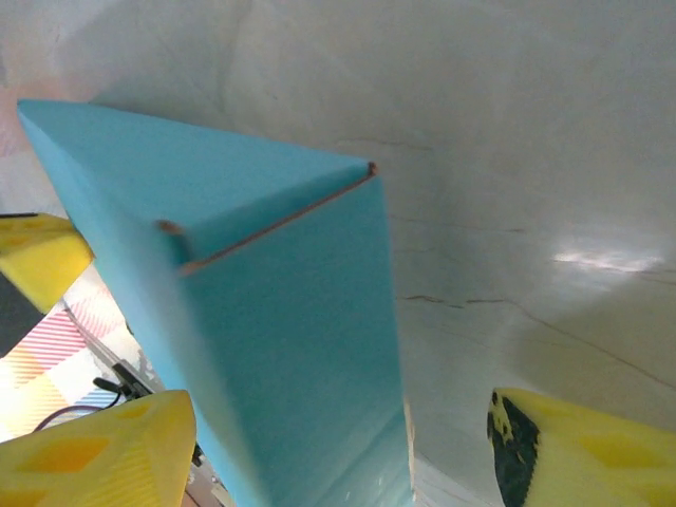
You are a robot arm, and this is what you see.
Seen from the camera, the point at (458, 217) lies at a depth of 87 mm.
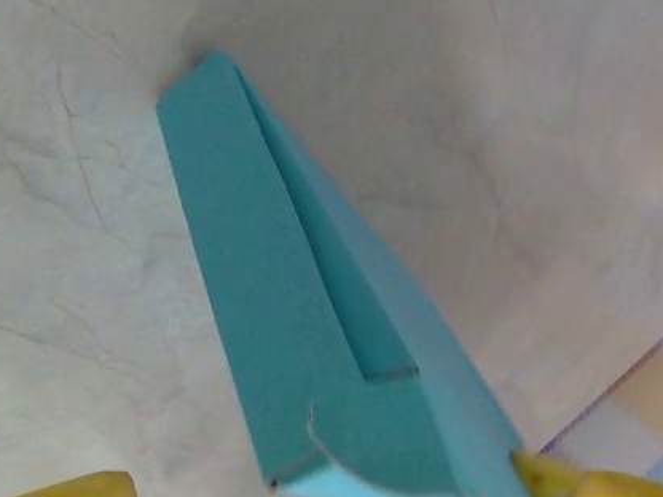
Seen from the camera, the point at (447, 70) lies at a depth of 271 mm.
